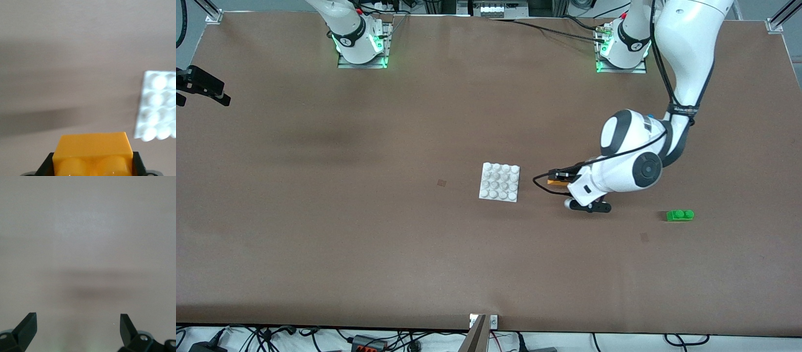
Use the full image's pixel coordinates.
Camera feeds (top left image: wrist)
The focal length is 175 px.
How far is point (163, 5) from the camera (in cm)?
26.3
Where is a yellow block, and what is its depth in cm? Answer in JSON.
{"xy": [93, 152], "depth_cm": 13.8}
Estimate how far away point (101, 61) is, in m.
0.262
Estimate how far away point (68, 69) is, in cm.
25.1
